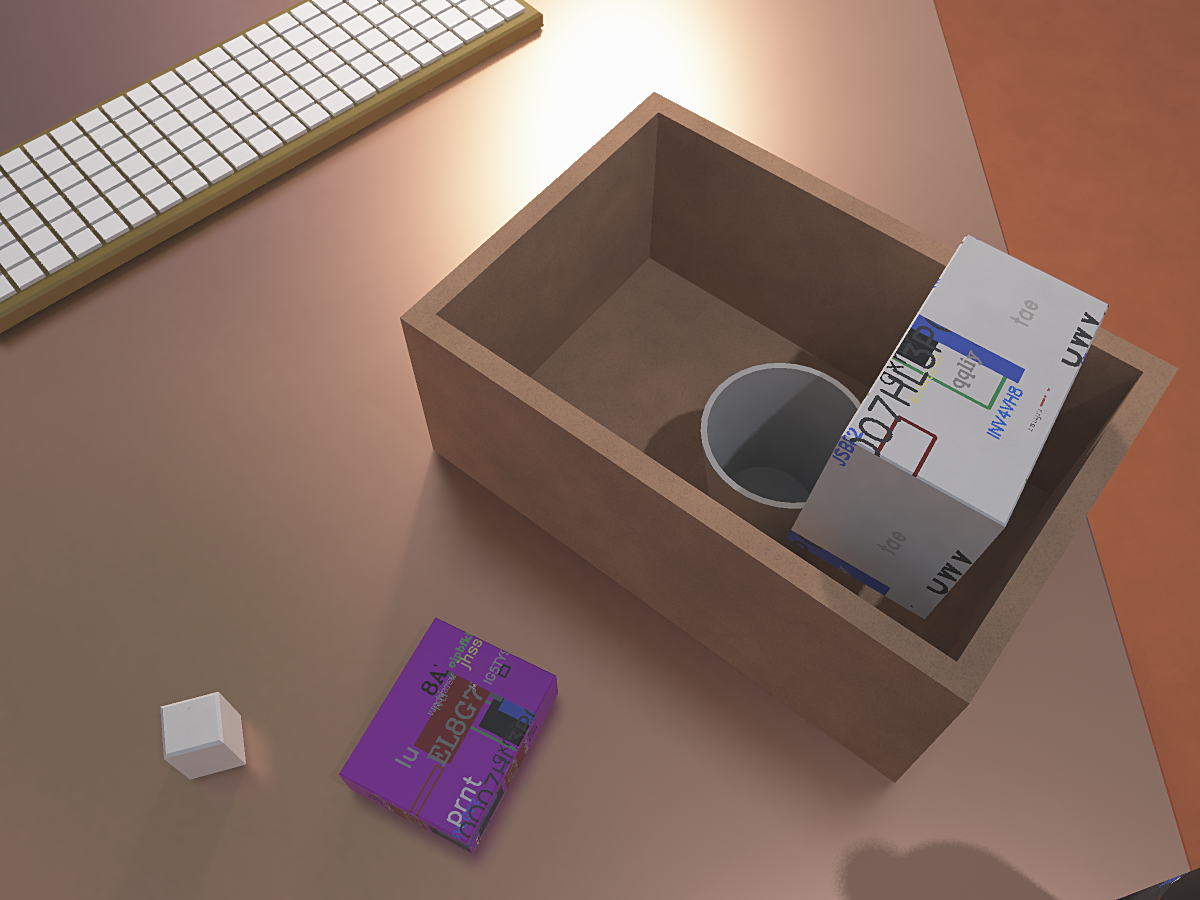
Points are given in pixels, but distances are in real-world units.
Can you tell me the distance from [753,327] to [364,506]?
9.98 inches

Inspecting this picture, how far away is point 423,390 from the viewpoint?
551mm

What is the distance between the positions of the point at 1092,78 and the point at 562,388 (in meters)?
1.442

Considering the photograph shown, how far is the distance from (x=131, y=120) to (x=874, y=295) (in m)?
0.506

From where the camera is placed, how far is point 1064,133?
5.338 ft

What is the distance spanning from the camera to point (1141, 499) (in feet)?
4.261

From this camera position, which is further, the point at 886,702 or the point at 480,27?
the point at 480,27

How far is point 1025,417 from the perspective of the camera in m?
0.422

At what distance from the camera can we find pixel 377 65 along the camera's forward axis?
75.0cm

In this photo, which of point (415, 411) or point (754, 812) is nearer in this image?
point (754, 812)

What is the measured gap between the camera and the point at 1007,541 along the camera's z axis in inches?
22.61

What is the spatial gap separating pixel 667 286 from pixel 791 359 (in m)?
0.091

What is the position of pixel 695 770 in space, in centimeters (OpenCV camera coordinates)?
(4.6, 15.4, 51.4)

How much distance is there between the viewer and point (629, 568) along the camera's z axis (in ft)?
1.769

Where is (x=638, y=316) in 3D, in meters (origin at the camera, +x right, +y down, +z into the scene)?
(0.023, -0.081, 0.653)

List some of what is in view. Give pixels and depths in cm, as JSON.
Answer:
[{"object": "box", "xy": [950, 428], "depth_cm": 41.5}, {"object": "cup", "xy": [772, 441], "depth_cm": 57.7}]

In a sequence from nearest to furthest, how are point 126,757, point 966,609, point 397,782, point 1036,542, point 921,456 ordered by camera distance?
point 921,456 → point 1036,542 → point 397,782 → point 126,757 → point 966,609

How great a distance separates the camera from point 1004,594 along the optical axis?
1.417 ft
